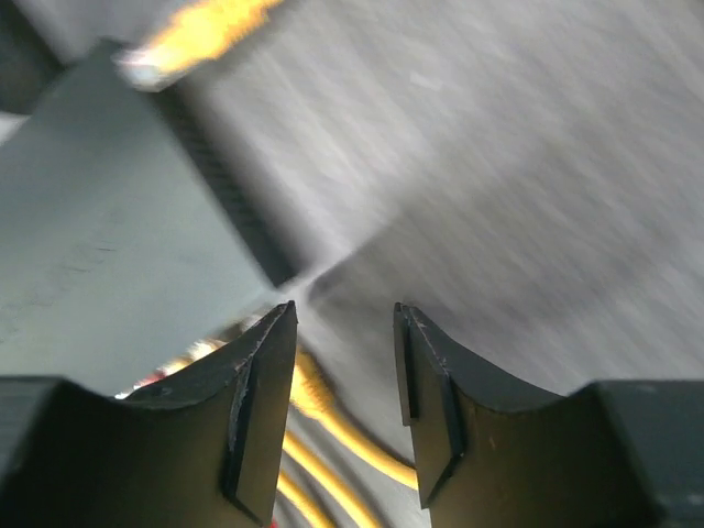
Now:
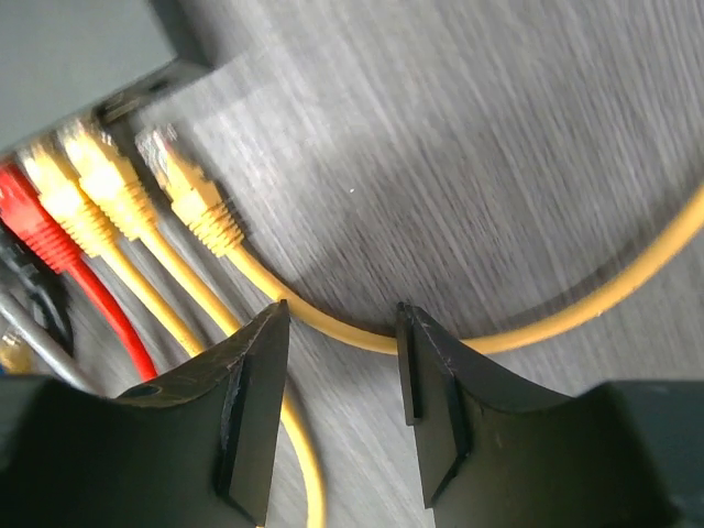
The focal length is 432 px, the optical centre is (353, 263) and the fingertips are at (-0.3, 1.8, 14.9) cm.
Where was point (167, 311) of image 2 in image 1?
[289, 484]
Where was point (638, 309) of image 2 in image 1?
out of view
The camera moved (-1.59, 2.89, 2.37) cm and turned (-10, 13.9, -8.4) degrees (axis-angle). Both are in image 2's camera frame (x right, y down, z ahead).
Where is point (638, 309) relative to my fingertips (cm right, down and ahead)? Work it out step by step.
Same point in image 1: out of view, so can't triangulate
Estimated depth ~ 14.5 cm
Right of the camera = (x - centre x) * depth / focal length = (638 - 353) * 14.5 / 432 = 9.6 cm
Down from the camera = (y - centre y) * depth / focal length = (309 - 263) * 14.5 / 432 = 1.5 cm
Offset = (right, down, depth) - fingertips = (9.6, 1.5, 14.5) - (-0.3, 1.8, 14.9) = (9.9, -0.3, -0.4) cm
If I closed now, would that point be between the fingertips? no
